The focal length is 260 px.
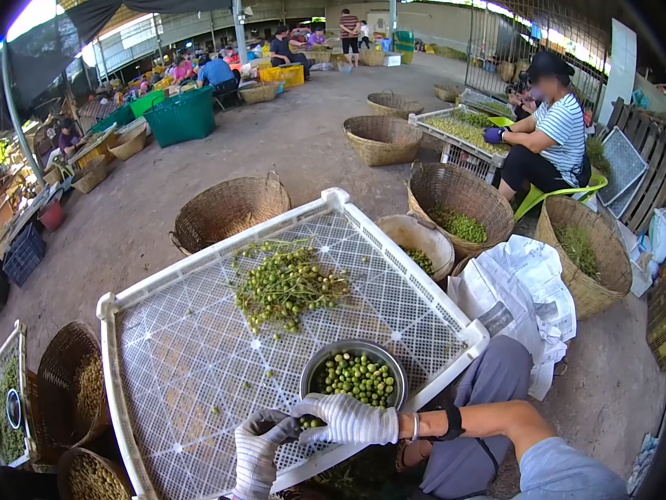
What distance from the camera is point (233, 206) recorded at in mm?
1264

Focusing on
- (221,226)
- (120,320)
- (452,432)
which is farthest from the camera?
(221,226)

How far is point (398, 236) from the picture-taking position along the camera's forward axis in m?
1.012

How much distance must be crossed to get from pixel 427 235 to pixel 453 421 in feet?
2.496

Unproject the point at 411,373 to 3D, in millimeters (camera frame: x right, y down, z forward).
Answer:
(160, 247, 455)

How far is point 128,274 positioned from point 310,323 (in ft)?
3.772

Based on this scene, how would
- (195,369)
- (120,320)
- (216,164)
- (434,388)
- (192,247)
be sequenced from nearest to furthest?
(434,388) → (195,369) → (120,320) → (192,247) → (216,164)

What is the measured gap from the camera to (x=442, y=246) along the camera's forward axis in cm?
89.3

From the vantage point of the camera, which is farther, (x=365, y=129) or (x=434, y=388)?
(x=365, y=129)

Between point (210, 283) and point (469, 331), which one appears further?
point (210, 283)

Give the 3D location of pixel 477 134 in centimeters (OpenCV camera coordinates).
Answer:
(93.0, -74.9, 133.4)

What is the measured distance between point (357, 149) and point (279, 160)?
1.865ft

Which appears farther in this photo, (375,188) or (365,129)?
(365,129)

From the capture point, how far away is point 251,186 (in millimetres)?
1214

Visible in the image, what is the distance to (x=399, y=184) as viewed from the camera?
4.901ft

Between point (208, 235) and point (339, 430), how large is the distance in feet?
3.696

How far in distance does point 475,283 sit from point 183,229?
1.201 m

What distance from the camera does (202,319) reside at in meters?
0.541

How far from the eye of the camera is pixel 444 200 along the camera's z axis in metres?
1.291

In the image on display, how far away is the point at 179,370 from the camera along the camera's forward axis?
1.461 ft

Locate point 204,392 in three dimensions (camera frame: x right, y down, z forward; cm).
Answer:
(-26.6, 29.4, 42.1)

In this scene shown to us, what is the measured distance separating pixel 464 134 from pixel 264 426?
164.8 centimetres

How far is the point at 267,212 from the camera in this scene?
1.239m
